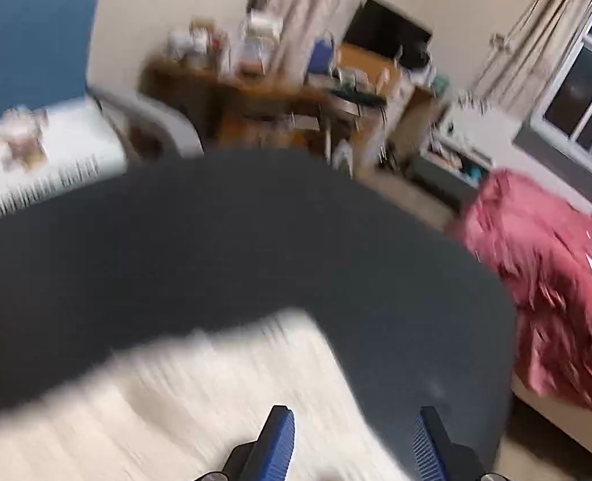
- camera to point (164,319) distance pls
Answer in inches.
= 10.6
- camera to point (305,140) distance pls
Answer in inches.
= 58.6
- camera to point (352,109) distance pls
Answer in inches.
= 64.7
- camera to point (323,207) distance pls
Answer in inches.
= 20.2
